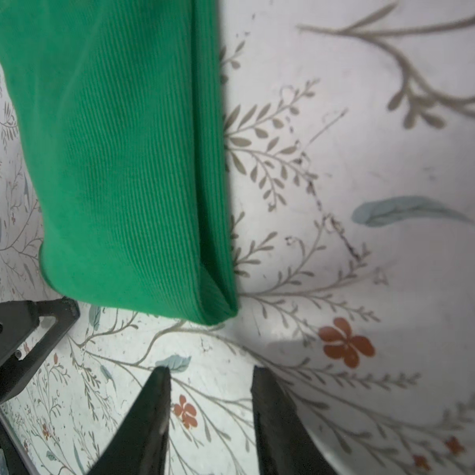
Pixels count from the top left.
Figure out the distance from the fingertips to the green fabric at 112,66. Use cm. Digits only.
11.9
